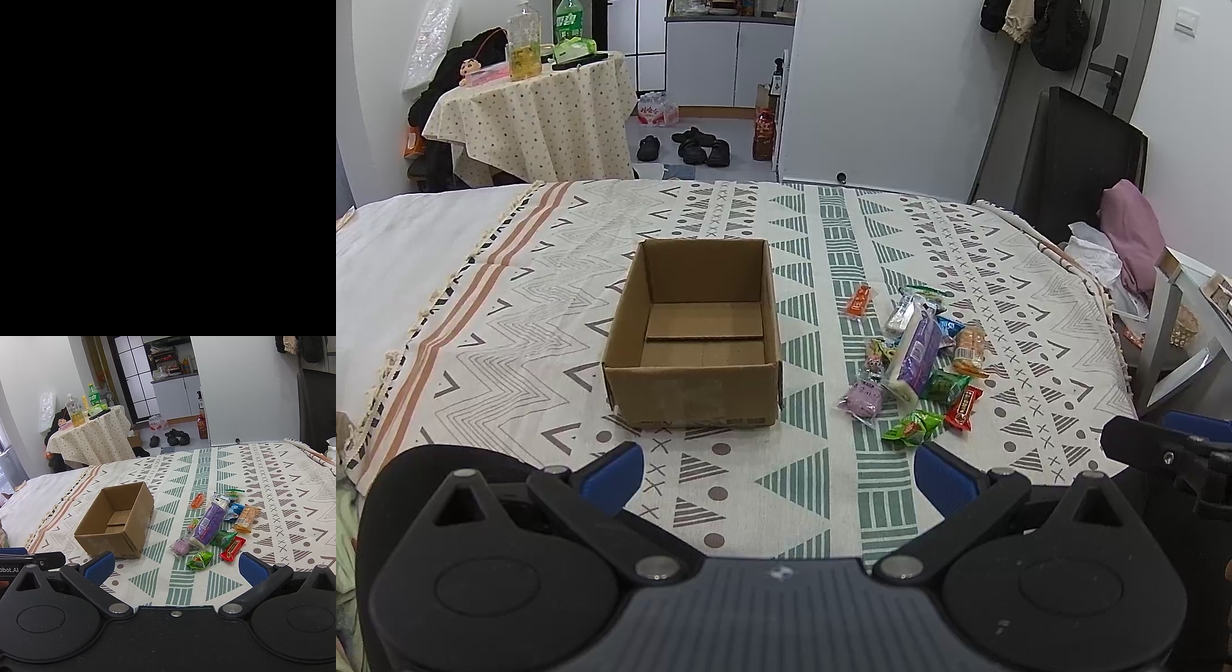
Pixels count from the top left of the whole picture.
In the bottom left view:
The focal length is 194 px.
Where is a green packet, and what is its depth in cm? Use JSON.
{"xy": [200, 560], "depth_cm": 38.9}
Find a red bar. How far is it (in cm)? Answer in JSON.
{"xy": [233, 548], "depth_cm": 39.9}
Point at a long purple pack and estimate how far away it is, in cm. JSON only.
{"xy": [210, 523], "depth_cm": 43.2}
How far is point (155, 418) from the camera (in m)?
2.686
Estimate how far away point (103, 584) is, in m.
0.421
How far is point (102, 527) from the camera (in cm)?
55.0
